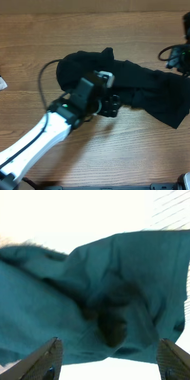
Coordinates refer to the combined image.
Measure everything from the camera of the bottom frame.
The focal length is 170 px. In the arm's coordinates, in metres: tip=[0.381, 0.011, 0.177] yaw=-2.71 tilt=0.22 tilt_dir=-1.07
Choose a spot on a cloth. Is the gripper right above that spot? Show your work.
Cloth: pixel (99, 295)
Going straight down, the gripper lands at: (111, 282)
Gap right in the picture: about -0.020 m
Gap up in the picture: about -0.022 m
Picture right, in the arm's axes = (cos(yaw), sin(yaw)) = (cos(-2.71), sin(-2.71)) = (-0.908, -0.418)
Picture up, in the arm's axes = (-sin(yaw), cos(yaw)) = (0.418, -0.908)
Move = gap right * picture right + gap up * picture up = -0.020 * (-0.908, -0.418) + (-0.022) * (0.418, -0.908) = (0.009, 0.028) m
New position = tip + move = (0.381, 0.011) + (0.009, 0.028) = (0.390, 0.039) m
Distance to move = sqrt(0.009^2 + 0.028^2) = 0.029 m
Lined up (within 0.02 m)? 0.029 >= 0.02, so no
